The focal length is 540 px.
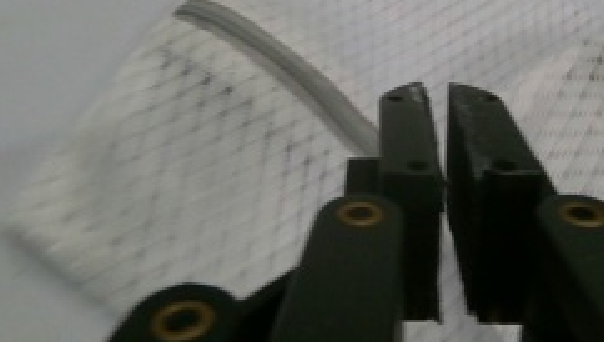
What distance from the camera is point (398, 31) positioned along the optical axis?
194 mm

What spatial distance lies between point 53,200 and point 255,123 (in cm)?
5.8

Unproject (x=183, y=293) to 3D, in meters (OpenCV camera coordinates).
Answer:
(-0.013, 0.014, 0.067)

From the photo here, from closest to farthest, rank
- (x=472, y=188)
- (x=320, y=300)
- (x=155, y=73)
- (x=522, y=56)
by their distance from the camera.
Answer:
(x=320, y=300), (x=472, y=188), (x=155, y=73), (x=522, y=56)

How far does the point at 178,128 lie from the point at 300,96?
0.128 ft

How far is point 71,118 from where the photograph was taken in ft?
0.538

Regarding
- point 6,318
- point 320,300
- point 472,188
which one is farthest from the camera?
point 6,318

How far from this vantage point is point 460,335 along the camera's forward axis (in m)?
0.159

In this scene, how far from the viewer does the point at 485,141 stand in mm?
86

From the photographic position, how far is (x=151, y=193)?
0.527 ft

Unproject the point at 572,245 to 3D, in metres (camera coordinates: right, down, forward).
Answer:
(0.033, 0.009, 0.063)

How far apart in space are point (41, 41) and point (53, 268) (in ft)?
0.220

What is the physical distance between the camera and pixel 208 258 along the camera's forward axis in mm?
158

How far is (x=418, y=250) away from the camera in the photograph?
3.22 inches

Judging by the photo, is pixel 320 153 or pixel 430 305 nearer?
pixel 430 305

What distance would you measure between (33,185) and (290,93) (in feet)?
0.249

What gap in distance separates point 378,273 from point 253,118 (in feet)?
0.379

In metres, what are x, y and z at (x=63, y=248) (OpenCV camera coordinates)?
(-0.061, 0.020, 0.153)

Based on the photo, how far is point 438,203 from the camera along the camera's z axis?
80mm

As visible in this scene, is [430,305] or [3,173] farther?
[3,173]

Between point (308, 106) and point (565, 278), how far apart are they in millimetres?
124

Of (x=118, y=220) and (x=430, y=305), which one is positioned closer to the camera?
(x=430, y=305)

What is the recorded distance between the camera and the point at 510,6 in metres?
0.209
